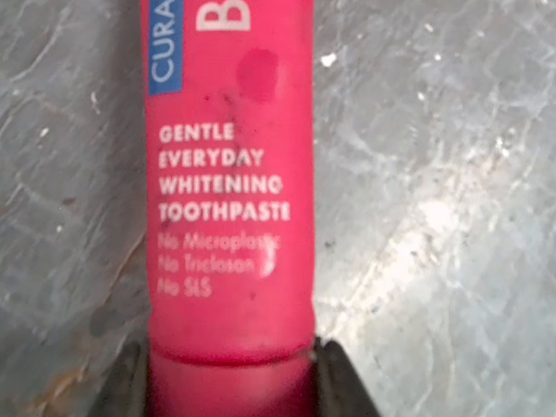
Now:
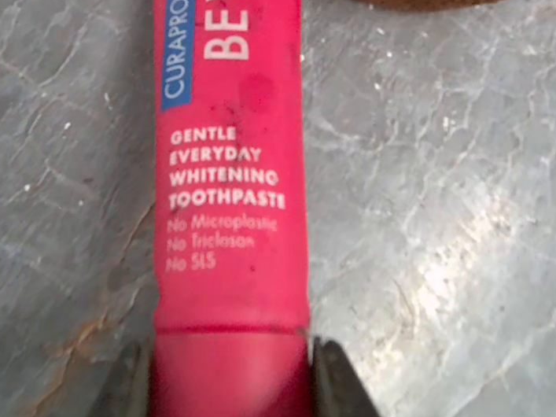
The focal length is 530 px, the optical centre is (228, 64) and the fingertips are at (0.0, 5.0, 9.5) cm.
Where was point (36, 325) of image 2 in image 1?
[3, 375]
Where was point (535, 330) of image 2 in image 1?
out of view
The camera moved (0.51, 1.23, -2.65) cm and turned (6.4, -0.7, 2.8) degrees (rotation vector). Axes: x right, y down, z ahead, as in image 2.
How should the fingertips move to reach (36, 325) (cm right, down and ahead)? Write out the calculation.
Match in image 1: (3, 375)
Lens distortion: small
Without the rotation = (3, 375) rotated by (-6.4, 0.7, -2.8) degrees = (11, 470)
Disparity in y = 470 - 325 = 145 px
Pixels from centre = 470 - 64 = 406 px
Depth = (focal length * move down - pixels from centre * move ahead) / disparity = (530 * 1.23 - 406 * (-2.65)) / 145 = (651.9 - (-1075.9)) / 145 = 1727.8 / 145 = 11.9 cm
Right of the camera: about -4.3 cm
Down from the camera: about 5.5 cm
Offset = (right, down, depth) - fingertips = (-4.3, 5.5, 11.9) - (0.0, 5.0, 9.5) = (-4.3, 0.5, 2.4) cm
Between the fingers? no
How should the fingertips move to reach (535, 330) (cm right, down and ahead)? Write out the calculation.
Match in image 1: out of view, so can't triangulate
Estimated depth: about 13.2 cm
Right of the camera: about 7.7 cm
Down from the camera: about 6.2 cm
Offset = (right, down, depth) - fingertips = (7.7, 6.2, 13.2) - (0.0, 5.0, 9.5) = (7.7, 1.2, 3.7) cm
Between the fingers? no
